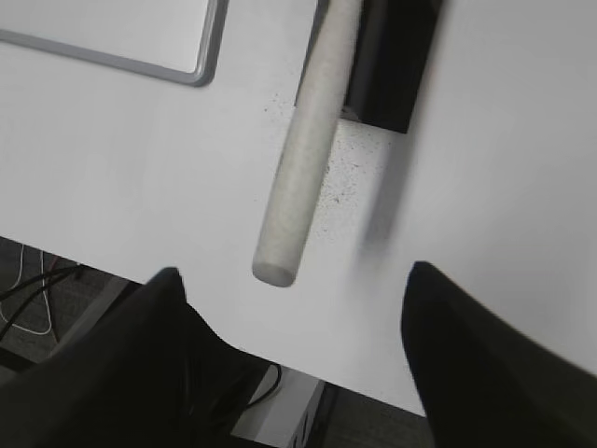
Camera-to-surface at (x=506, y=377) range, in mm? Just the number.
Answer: 71
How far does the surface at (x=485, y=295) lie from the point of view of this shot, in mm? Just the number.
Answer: 305
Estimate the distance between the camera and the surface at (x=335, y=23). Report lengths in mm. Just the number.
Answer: 172
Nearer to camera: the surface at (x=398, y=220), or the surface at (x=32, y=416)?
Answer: surface at (x=32, y=416)
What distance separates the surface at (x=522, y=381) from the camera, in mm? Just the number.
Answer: 70
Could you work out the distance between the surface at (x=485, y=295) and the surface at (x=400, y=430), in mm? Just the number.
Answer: 827
